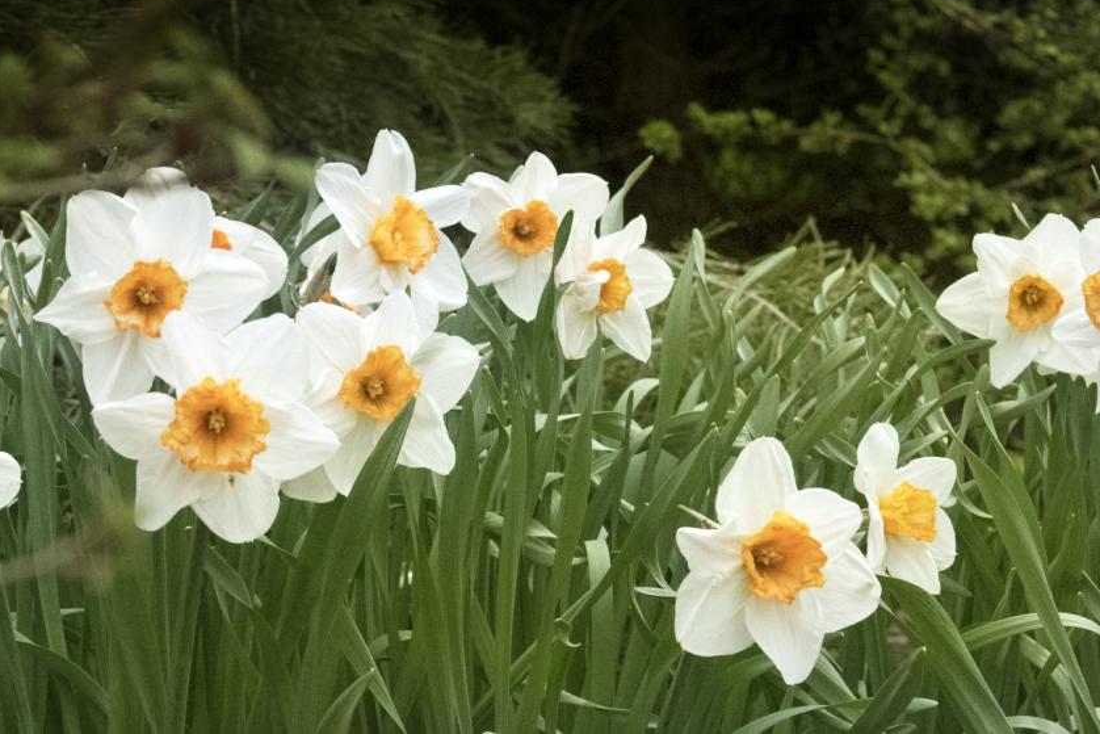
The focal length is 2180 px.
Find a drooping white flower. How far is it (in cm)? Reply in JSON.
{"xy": [773, 566], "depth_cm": 80.0}
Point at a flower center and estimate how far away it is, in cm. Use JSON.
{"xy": [217, 427], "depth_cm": 75.7}
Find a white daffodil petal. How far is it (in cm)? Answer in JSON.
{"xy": [239, 506], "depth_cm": 76.4}
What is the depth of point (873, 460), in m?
0.84
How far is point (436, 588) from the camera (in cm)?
82.5
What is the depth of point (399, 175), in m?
0.89
